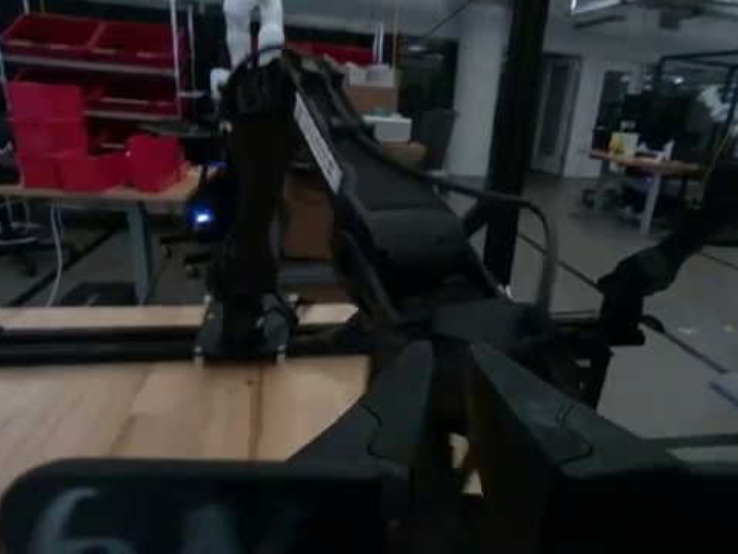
Query: please estimate depth for point (422, 39)
Use cm. Just the number.
Result: 510
Query: How much larger is the depth of point (106, 242) than that of point (57, 311), in cm? Just the number.
Result: 297
Query: Range to point (122, 166), in cm? Just the number.
Result: 224
Query: 50 centimeters: is point (343, 316) farther than that from the camera?
Result: yes
Query: In this picture, how far from the camera is point (703, 76), in cm? Just the number.
Result: 519
Query: How far does the camera sit from point (16, 25), in cm? Just the number.
Result: 424
